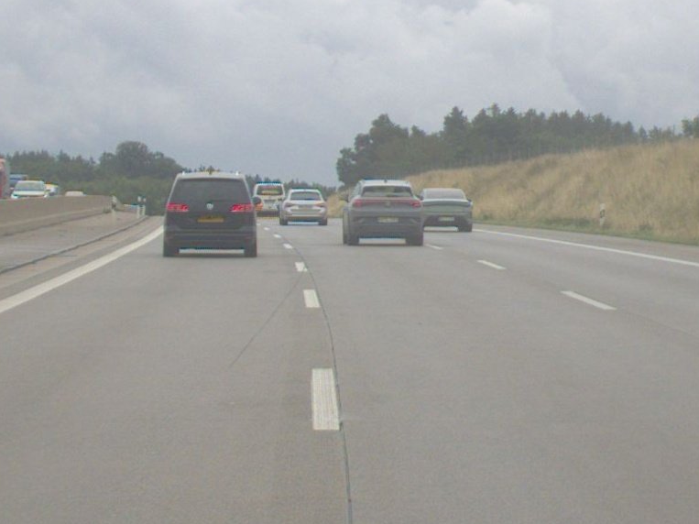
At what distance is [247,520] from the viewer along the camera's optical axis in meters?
14.1

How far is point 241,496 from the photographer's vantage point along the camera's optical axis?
15.1m

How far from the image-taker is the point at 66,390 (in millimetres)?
22514

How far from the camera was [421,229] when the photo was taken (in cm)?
7427

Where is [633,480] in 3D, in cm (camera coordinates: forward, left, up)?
(1602, -145, -111)

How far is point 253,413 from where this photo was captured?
67.1 ft

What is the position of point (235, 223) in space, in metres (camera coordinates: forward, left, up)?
(59.69, 2.15, 0.71)

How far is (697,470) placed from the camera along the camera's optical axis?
16645 millimetres

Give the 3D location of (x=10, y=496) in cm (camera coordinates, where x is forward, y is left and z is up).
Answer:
(1516, 163, -112)

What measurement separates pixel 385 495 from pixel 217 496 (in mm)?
863

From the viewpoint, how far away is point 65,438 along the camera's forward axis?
18.5 m

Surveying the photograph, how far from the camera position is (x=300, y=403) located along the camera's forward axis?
2133 cm

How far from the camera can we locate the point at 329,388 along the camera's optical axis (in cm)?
2299
